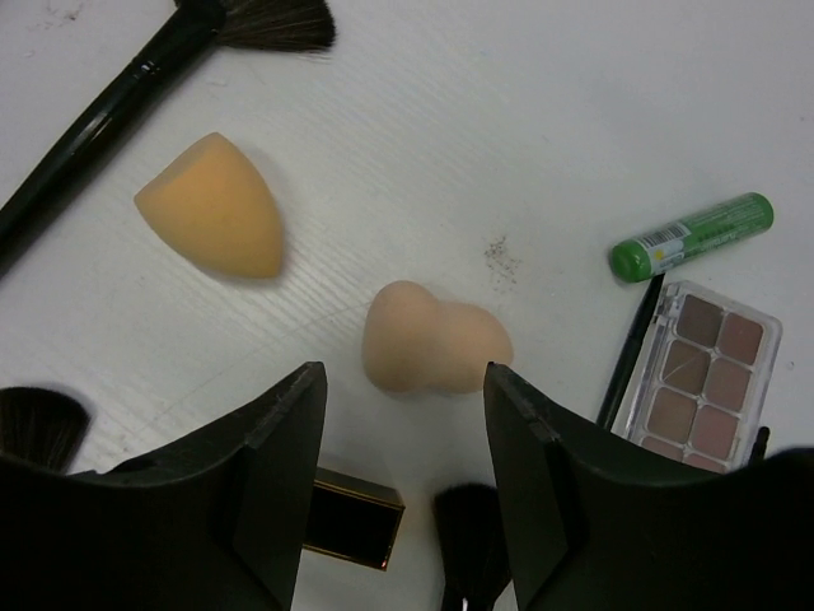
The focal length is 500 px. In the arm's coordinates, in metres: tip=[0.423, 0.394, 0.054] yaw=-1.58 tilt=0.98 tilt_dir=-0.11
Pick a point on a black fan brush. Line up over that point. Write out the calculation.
Black fan brush: at (467, 509)
Going straight down, the gripper lands at: (395, 372)
Offset right in the image ≈ 0.030 m
Offset up in the image ≈ -0.053 m
Image right, in the arm's axes = (cos(yaw), sin(yaw)) = (cos(-1.58), sin(-1.58)) = (-0.009, -1.000)
Image up, in the arm's axes = (-sin(yaw), cos(yaw)) = (1.000, -0.009)
Move = offset right * image right + offset up * image up = 0.030 * (-0.009, -1.000) + (-0.053) * (1.000, -0.009) = (-0.053, -0.030) m
Target = tip + move = (0.423, 0.394) + (-0.053, -0.030) = (0.370, 0.364) m
Distance to move = sqrt((-0.053)^2 + (-0.030)^2) = 0.061 m
Already lined up (within 0.02 m)? 0.061 >= 0.02, so no
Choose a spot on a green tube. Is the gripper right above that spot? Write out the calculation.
Green tube: at (645, 255)
Going straight down, the gripper lands at: (395, 372)
Offset right in the image ≈ 0.105 m
Offset up in the image ≈ 0.046 m
Image right, in the arm's axes = (cos(yaw), sin(yaw)) = (cos(-1.58), sin(-1.58)) = (-0.009, -1.000)
Image up, in the arm's axes = (-sin(yaw), cos(yaw)) = (1.000, -0.009)
Move = offset right * image right + offset up * image up = 0.105 * (-0.009, -1.000) + 0.046 * (1.000, -0.009) = (0.045, -0.105) m
Target = tip + move = (0.423, 0.394) + (0.045, -0.105) = (0.468, 0.289) m
Distance to move = sqrt(0.045^2 + (-0.105)^2) = 0.114 m
Lined up (within 0.02 m)? 0.114 >= 0.02, so no
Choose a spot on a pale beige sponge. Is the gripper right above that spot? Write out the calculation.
Pale beige sponge: at (210, 206)
Going straight down, the gripper lands at: (395, 372)
Offset right in the image ≈ -0.060 m
Offset up in the image ≈ 0.053 m
Image right, in the arm's axes = (cos(yaw), sin(yaw)) = (cos(-1.58), sin(-1.58)) = (-0.009, -1.000)
Image up, in the arm's axes = (-sin(yaw), cos(yaw)) = (1.000, -0.009)
Move = offset right * image right + offset up * image up = -0.060 * (-0.009, -1.000) + 0.053 * (1.000, -0.009) = (0.054, 0.060) m
Target = tip + move = (0.423, 0.394) + (0.054, 0.060) = (0.477, 0.454) m
Distance to move = sqrt(0.054^2 + 0.060^2) = 0.081 m
Lined up (within 0.02 m)? 0.081 >= 0.02, so no
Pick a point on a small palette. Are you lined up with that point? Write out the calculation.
Small palette: at (710, 362)
Going straight down, the gripper lands at: (395, 372)
Offset right in the image ≈ 0.139 m
Offset up in the image ≈ 0.002 m
Image right, in the arm's axes = (cos(yaw), sin(yaw)) = (cos(-1.58), sin(-1.58)) = (-0.009, -1.000)
Image up, in the arm's axes = (-sin(yaw), cos(yaw)) = (1.000, -0.009)
Move = offset right * image right + offset up * image up = 0.139 * (-0.009, -1.000) + 0.002 * (1.000, -0.009) = (0.001, -0.139) m
Target = tip + move = (0.423, 0.394) + (0.001, -0.139) = (0.424, 0.255) m
Distance to move = sqrt(0.001^2 + (-0.139)^2) = 0.139 m
Lined up (within 0.02 m)? 0.139 >= 0.02, so no
